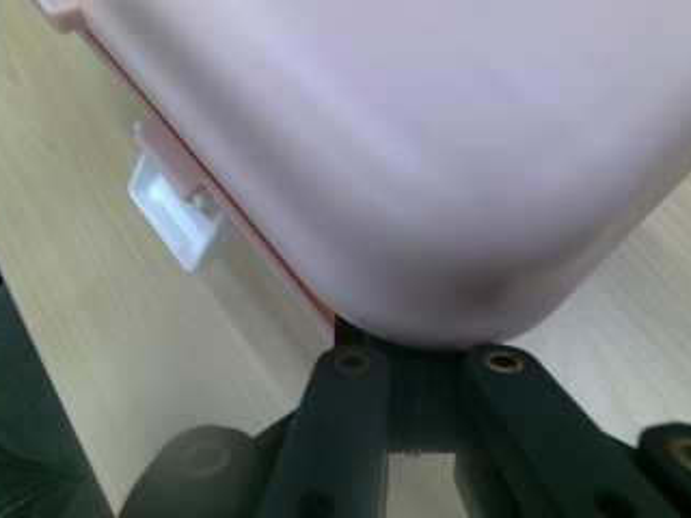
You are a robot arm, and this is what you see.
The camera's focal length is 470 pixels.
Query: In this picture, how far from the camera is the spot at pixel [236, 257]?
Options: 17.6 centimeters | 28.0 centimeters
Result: 28.0 centimeters
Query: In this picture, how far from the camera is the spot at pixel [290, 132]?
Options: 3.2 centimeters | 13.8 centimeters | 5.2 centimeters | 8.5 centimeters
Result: 8.5 centimeters
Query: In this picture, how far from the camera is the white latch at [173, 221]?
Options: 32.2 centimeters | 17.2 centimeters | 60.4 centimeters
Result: 17.2 centimeters
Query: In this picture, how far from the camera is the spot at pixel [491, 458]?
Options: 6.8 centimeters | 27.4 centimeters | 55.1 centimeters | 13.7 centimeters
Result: 6.8 centimeters
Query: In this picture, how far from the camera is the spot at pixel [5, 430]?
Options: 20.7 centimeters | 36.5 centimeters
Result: 36.5 centimeters
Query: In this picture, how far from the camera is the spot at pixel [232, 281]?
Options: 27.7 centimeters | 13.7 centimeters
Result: 27.7 centimeters
